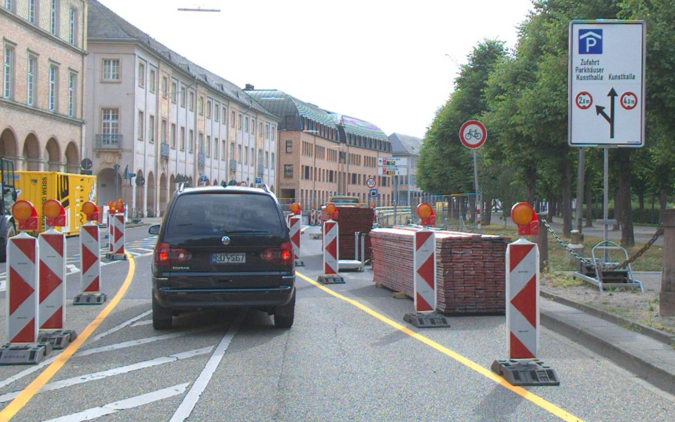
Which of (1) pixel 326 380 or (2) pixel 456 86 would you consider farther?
(2) pixel 456 86

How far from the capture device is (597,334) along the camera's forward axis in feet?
30.2

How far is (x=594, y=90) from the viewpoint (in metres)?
14.0

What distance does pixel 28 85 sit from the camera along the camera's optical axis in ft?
149

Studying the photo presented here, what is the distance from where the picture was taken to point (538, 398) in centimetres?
694

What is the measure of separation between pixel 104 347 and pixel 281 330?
7.32 ft

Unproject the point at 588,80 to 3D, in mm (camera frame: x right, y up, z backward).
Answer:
(4215, 2076, -14051)

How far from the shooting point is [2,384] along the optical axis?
755 centimetres

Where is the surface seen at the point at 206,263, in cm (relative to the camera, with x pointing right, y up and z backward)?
(-146, -56, -964)

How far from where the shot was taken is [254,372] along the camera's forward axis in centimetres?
793

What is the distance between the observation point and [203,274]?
967cm

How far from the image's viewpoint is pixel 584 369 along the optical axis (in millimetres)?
7989

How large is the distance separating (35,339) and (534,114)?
21.6 m

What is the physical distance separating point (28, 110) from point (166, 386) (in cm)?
4121

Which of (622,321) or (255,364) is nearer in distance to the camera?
(255,364)

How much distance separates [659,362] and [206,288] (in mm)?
4885

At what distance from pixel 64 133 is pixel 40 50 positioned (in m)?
5.50

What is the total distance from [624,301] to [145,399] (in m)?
6.94

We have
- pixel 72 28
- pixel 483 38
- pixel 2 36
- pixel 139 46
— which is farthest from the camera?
pixel 139 46

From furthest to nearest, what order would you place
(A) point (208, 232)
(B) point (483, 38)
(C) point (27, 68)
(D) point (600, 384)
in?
1. (B) point (483, 38)
2. (C) point (27, 68)
3. (A) point (208, 232)
4. (D) point (600, 384)

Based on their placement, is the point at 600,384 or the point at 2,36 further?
the point at 2,36

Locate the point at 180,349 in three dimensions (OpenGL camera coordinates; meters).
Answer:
(-1.69, -1.42, -9.29)

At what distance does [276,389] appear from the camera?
23.9 feet
